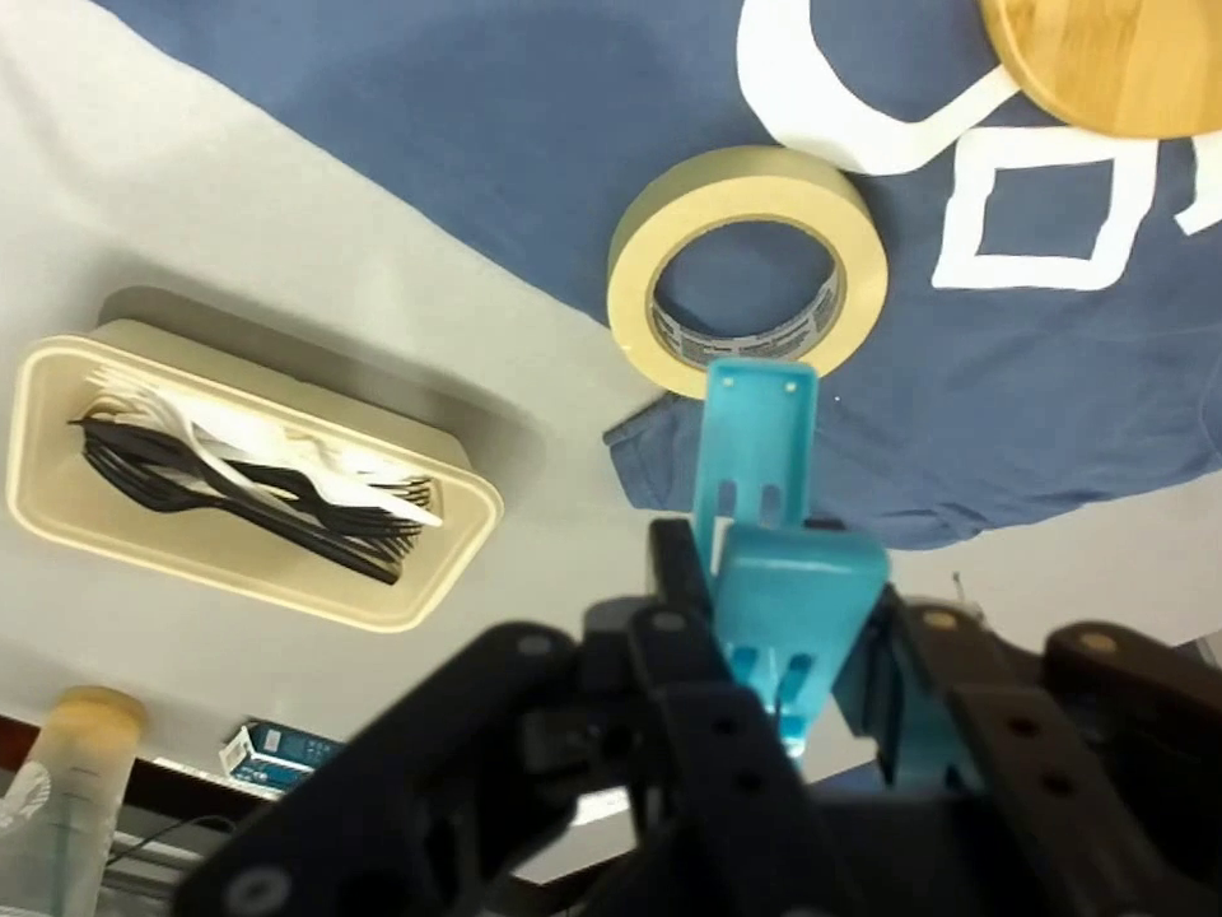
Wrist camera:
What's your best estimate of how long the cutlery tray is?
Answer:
22.7 centimetres
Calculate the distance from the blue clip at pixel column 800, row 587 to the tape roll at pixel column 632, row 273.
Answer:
25.9 centimetres
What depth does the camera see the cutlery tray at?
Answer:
52.5 centimetres
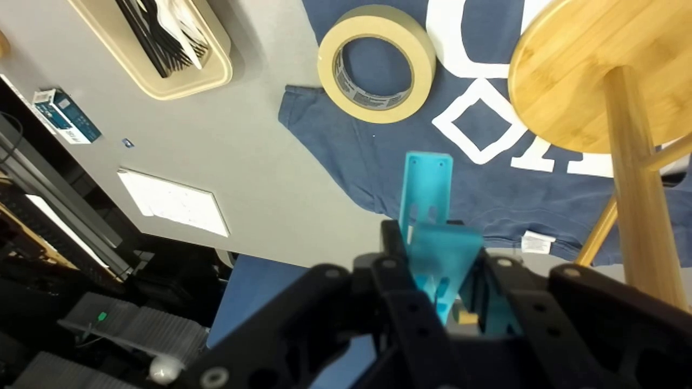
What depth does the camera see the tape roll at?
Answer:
34.6 centimetres
